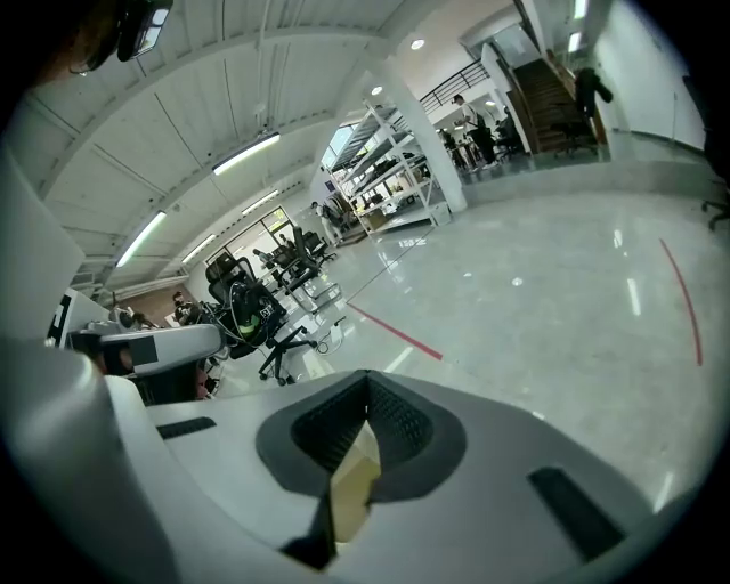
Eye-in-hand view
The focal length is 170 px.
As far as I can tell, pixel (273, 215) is 4.29 metres from the camera.
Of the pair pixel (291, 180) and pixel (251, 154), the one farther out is pixel (291, 180).
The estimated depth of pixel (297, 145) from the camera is 3.07 metres.
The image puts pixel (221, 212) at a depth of 3.35 metres.
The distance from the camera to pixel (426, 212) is 2.47 metres.
